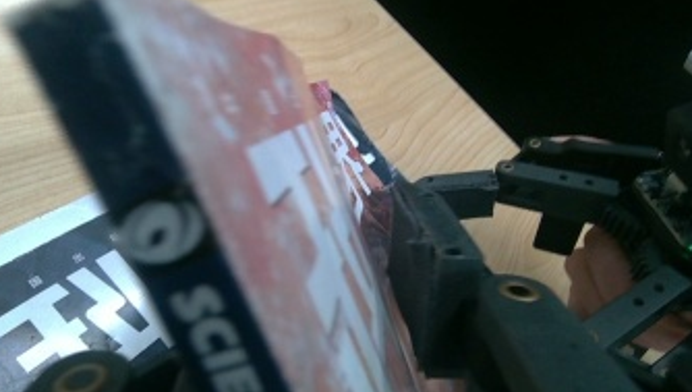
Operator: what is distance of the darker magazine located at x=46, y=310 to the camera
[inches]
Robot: 4.7 inches
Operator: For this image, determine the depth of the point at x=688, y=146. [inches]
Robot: 7.1 inches
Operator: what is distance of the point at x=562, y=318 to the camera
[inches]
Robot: 2.6 inches
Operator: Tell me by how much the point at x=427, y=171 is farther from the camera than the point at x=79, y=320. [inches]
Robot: 7.4 inches
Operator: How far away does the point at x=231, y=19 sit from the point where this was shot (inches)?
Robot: 11.0 inches
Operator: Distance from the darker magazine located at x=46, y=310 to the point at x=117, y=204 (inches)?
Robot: 4.3 inches
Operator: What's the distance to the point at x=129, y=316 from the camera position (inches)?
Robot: 5.0 inches
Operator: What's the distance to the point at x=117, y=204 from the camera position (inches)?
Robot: 1.4 inches
